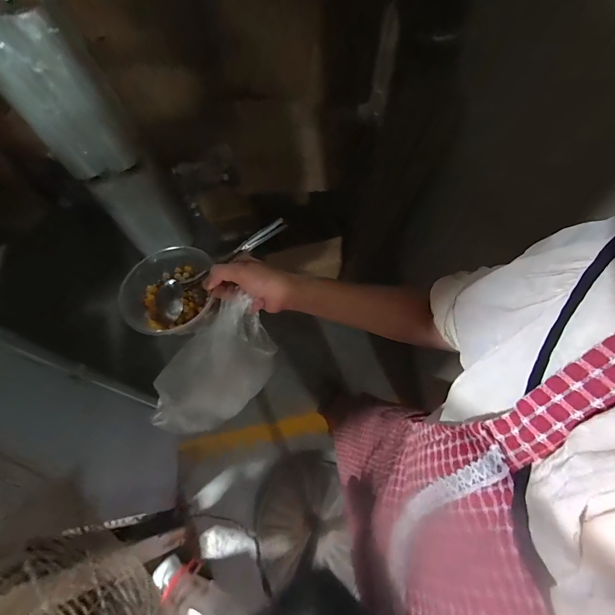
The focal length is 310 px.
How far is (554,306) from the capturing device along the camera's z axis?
18.6 cm

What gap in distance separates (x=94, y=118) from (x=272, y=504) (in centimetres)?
163.4

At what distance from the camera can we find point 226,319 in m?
0.425

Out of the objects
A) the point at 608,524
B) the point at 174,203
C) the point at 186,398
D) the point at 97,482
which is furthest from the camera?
the point at 174,203

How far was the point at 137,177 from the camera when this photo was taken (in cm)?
142.6

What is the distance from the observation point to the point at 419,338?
0.438m

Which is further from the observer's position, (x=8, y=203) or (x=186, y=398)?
(x=8, y=203)

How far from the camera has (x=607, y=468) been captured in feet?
0.442

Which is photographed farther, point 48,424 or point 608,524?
point 48,424

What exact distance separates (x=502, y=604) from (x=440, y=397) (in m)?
1.142

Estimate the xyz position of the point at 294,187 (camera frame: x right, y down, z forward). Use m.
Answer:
(-0.063, -0.563, 1.469)

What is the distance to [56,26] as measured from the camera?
3.411 feet

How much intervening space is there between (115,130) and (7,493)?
1298 mm

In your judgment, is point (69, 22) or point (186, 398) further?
point (69, 22)

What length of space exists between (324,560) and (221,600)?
1.134 ft

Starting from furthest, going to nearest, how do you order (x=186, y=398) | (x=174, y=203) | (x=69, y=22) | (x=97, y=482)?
(x=174, y=203) → (x=69, y=22) → (x=97, y=482) → (x=186, y=398)

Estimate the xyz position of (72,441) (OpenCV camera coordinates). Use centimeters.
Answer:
(-61.9, 35.3, 82.0)

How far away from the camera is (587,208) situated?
0.478 metres

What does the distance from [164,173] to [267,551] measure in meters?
1.637

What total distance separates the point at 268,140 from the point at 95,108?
66.9 centimetres

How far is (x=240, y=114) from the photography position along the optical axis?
1262mm

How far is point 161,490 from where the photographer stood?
1.089 meters

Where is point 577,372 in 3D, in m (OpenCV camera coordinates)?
(0.144, 0.035, 0.166)
